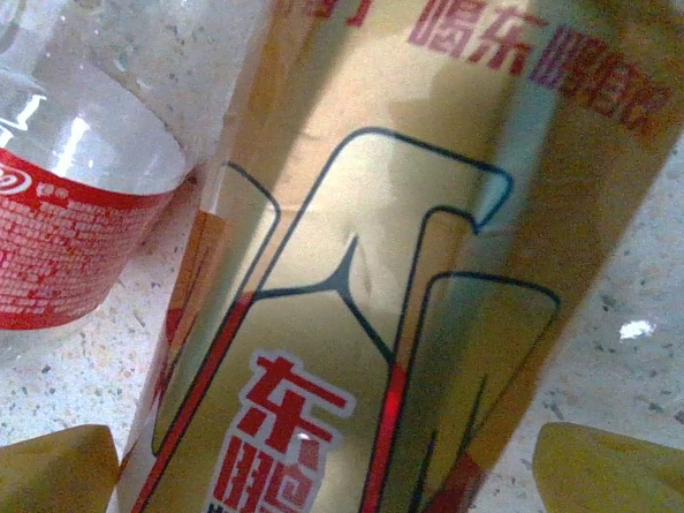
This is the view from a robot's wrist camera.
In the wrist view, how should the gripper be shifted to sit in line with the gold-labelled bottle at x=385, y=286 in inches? right: 0.3 inches, up: 1.8 inches
